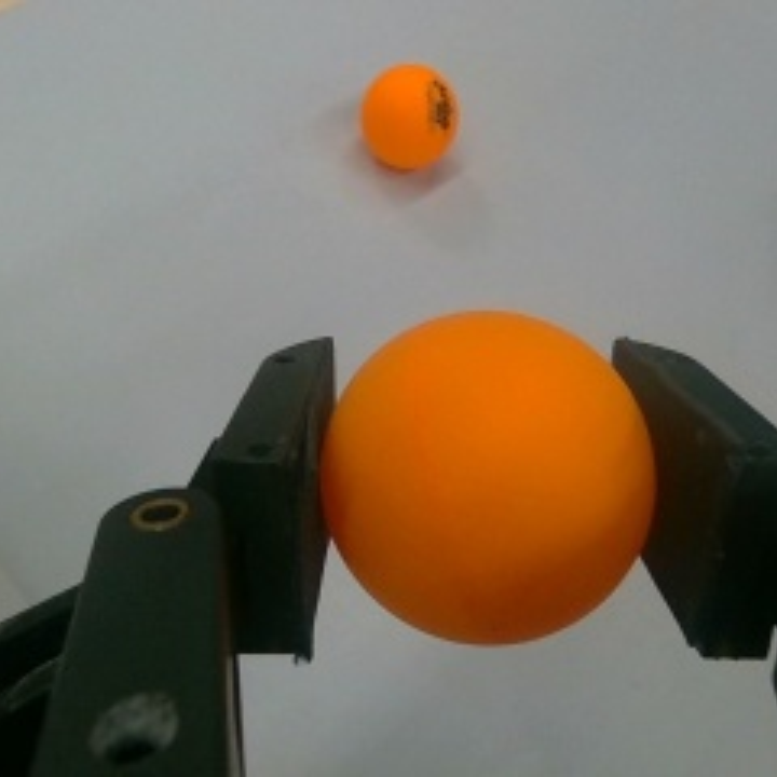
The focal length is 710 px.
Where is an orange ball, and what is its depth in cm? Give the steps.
Pixel: (409, 118)
Edge pixels: (409, 66), (409, 169)
Span in the image = 169 - 66 = 103 px
Actual span ≈ 3.9 cm
Distance = focal length · actual span / span in the image = 710 · 3.9 / 103 = 26.9 cm
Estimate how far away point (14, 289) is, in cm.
25.1
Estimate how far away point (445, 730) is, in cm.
20.9
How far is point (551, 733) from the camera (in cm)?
21.3
